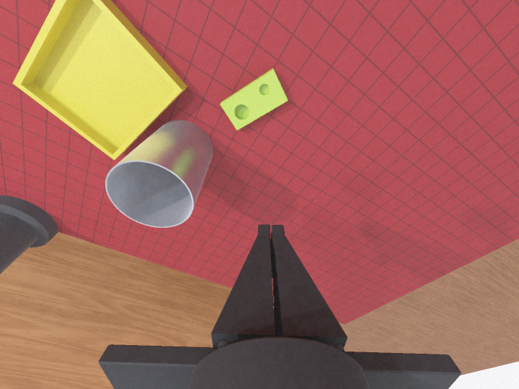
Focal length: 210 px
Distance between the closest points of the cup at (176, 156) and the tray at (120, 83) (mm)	9
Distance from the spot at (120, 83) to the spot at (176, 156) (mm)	107
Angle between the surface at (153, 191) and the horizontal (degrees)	89
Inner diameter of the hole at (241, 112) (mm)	15
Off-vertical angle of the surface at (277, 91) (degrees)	90
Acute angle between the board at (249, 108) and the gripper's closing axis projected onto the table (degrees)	31
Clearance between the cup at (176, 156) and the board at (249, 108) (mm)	34
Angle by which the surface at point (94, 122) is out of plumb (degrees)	90
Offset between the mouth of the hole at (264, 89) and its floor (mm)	5
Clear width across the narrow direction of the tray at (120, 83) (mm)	89
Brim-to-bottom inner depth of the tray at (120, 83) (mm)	13
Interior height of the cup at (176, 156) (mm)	95
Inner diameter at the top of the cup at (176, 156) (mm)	66
